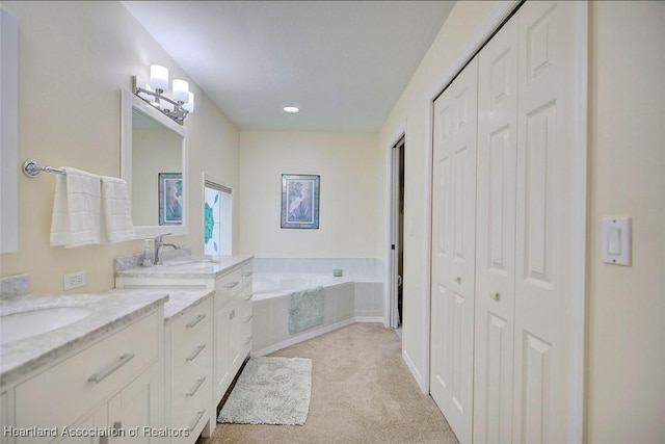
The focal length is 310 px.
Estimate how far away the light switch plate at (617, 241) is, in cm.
73.3
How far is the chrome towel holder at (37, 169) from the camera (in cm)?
114.3
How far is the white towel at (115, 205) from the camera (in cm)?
146.8
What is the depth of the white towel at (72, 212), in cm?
124.0
